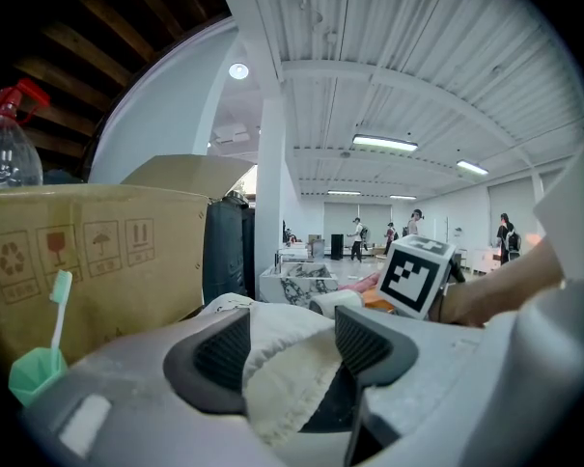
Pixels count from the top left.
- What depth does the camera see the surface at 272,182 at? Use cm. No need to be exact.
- 131 cm.
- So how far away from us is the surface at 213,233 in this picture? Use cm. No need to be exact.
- 79 cm.
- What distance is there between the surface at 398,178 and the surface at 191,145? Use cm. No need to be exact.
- 471 cm.
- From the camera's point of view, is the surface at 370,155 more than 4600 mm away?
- Nope.
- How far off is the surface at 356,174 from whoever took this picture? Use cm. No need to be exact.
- 368 cm.
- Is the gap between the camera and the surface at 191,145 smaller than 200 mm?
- Nope.
